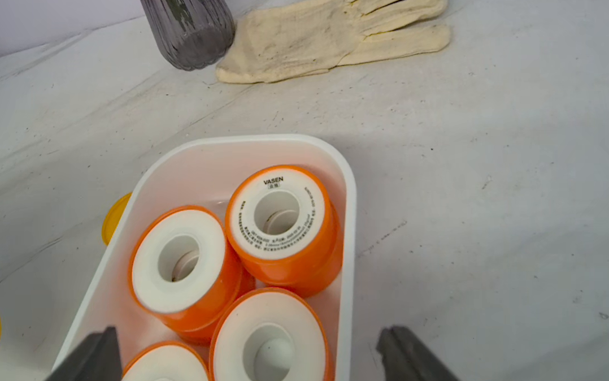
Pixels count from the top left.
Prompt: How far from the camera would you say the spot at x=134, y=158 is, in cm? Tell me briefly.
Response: Relative to the camera, the spot at x=134, y=158 sits at a depth of 39.4cm.

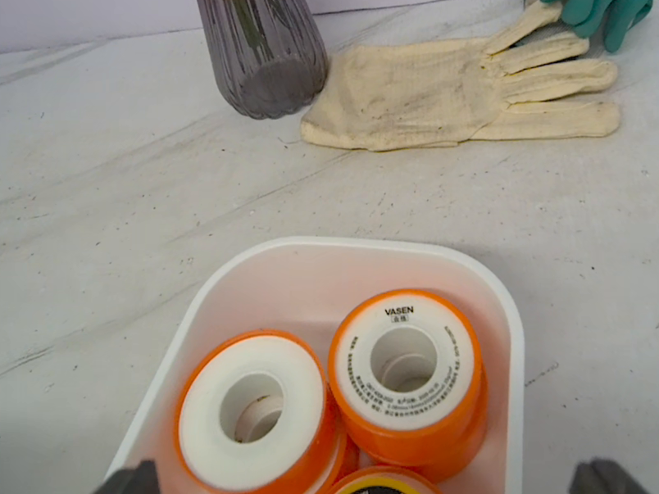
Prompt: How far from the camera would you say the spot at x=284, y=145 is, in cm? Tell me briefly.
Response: Relative to the camera, the spot at x=284, y=145 sits at a depth of 46.2cm.

